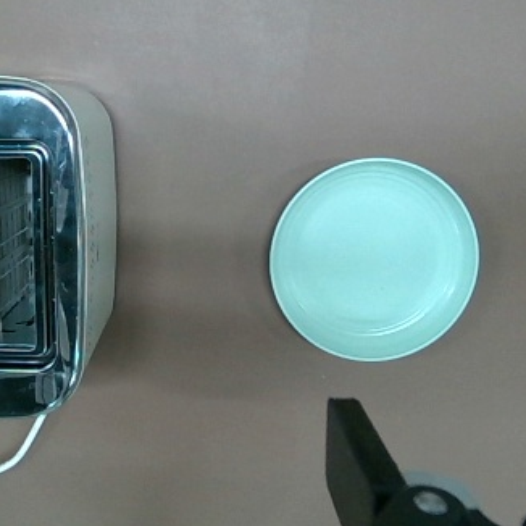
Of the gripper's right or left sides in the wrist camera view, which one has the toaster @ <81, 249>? left
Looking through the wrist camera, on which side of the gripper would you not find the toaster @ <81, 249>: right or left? right
